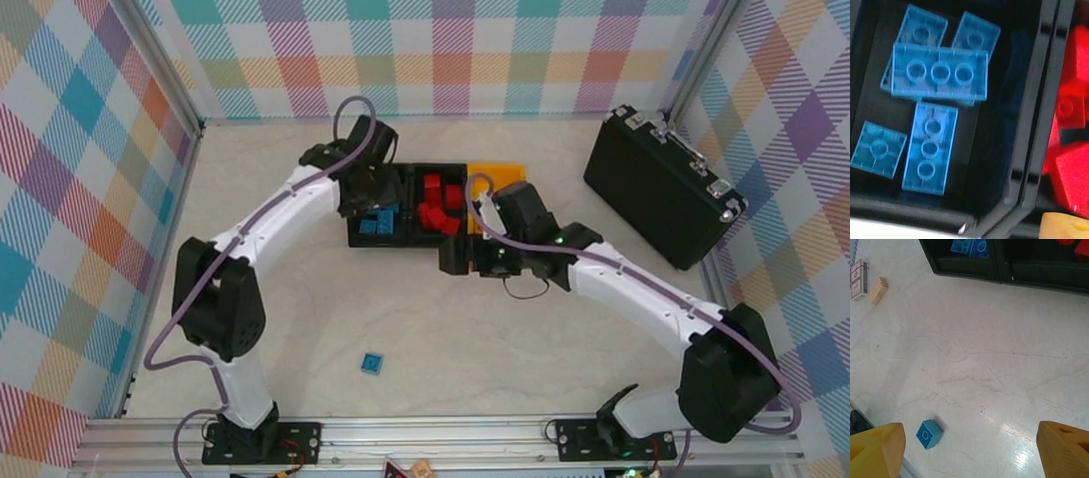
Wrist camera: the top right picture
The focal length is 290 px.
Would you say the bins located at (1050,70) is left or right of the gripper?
right

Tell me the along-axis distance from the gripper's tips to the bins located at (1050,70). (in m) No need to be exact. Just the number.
0.10

